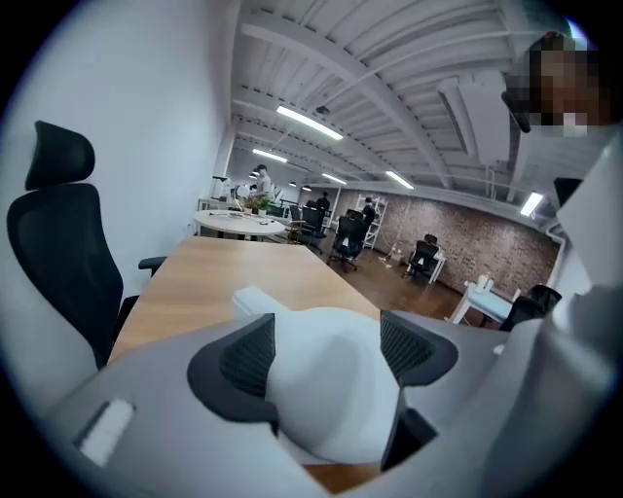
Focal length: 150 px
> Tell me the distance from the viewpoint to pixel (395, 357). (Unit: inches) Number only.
2.6
